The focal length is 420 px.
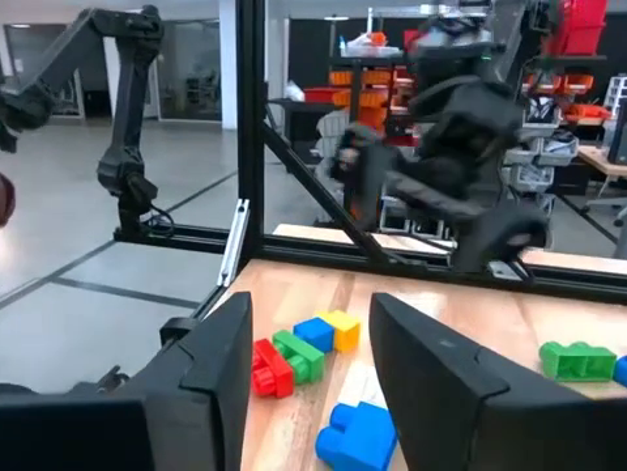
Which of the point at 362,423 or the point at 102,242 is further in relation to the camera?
the point at 102,242

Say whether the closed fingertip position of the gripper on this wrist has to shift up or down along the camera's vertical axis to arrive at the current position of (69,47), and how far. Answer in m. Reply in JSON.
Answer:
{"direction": "up", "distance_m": 0.295}

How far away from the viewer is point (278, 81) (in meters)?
4.352

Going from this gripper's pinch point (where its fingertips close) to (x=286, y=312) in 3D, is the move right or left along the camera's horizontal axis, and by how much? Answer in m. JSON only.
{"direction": "left", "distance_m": 0.038}

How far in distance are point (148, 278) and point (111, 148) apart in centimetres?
174.9

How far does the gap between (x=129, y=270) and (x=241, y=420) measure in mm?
2548

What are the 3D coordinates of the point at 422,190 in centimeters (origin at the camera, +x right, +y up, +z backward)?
(9.1, 3.8, -36.8)

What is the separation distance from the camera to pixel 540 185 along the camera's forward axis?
2082mm

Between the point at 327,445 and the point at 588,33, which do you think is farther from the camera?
the point at 588,33

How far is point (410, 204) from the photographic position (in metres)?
0.378

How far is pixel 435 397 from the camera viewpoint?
7.4 centimetres

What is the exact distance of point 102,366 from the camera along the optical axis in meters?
1.599

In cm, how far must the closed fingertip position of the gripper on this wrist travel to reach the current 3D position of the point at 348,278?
58.5

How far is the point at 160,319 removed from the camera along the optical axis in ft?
6.350

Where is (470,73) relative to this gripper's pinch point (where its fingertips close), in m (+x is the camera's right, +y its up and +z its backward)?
(0.135, 0.158, -0.268)

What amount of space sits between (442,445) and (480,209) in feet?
0.997

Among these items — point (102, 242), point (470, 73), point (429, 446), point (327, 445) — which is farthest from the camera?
point (102, 242)

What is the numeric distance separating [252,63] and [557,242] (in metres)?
2.974

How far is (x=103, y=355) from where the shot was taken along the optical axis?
1.667 meters

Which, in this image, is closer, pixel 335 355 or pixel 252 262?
pixel 335 355

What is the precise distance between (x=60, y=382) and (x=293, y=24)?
3.941m

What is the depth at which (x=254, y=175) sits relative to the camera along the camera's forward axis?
681mm

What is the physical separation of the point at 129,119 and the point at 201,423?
741mm

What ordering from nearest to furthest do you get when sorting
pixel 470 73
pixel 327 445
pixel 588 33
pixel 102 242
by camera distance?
pixel 327 445
pixel 470 73
pixel 588 33
pixel 102 242

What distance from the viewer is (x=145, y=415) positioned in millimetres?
36

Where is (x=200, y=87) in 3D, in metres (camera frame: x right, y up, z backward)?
(-1.461, 1.907, -5.309)

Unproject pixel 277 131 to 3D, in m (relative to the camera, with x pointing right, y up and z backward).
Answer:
(-0.059, 0.164, -0.667)
